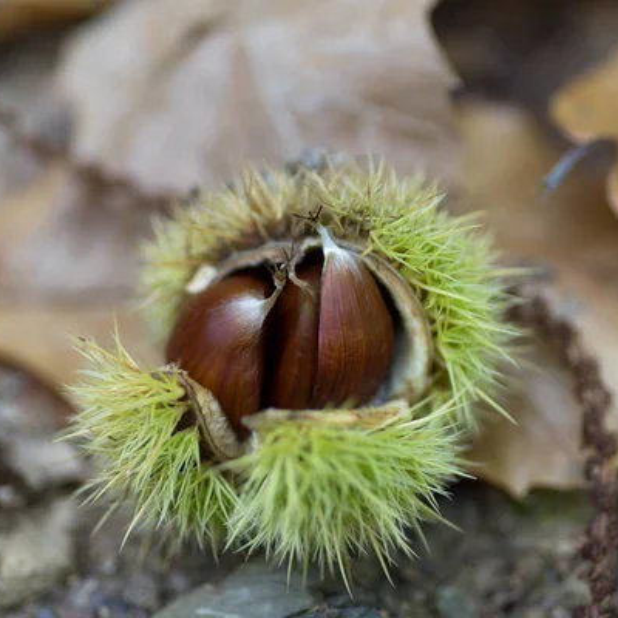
the spiky green husk located at (297, 455) - width (centimeters) = 7
